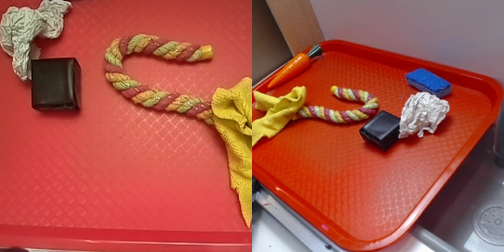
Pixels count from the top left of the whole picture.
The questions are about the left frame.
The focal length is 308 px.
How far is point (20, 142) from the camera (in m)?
0.32
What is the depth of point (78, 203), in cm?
31.2
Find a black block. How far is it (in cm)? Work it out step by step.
Position in the image: (55, 83)
Edge pixels: (55, 59), (55, 110)
Size in pixels = 110 - 59 = 51 px
True size ≈ 5.0 cm
Depth = focal length × true size / size in pixels = 308 × 5.0 / 51 = 30.2 cm
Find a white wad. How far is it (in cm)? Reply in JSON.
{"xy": [28, 26], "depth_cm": 30.1}
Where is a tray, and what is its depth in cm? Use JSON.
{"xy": [147, 180], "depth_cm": 31.4}
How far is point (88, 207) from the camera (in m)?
0.31
